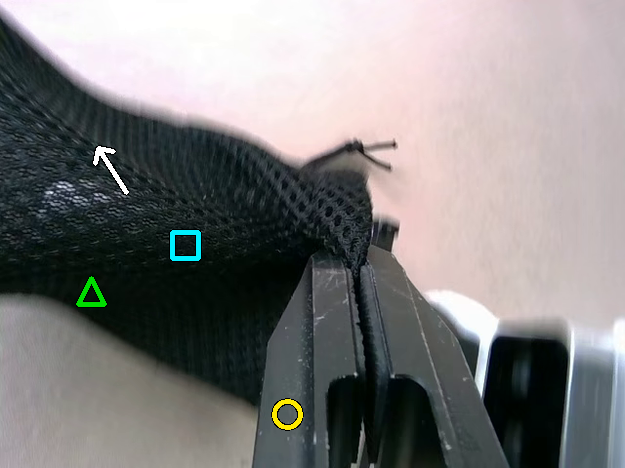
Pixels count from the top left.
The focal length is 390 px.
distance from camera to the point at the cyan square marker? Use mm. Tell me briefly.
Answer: 93 millimetres or so.
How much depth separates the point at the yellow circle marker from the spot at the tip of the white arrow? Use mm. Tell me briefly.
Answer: 45 millimetres more distance.
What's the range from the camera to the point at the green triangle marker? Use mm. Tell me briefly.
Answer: 96 millimetres, roughly.
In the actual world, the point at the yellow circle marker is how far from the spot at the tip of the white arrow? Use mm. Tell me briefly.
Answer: About 82 millimetres.
